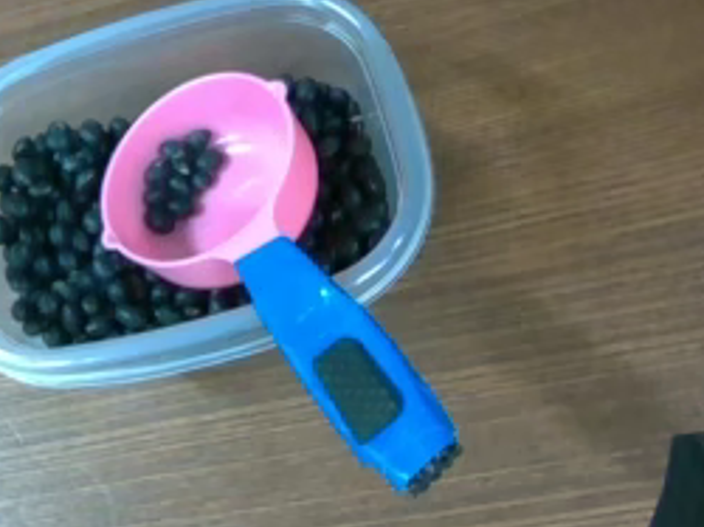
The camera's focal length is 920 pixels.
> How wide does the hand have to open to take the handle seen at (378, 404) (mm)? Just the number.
24
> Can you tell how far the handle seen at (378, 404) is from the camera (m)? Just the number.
0.227
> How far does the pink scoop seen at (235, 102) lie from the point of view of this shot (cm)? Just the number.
32.3
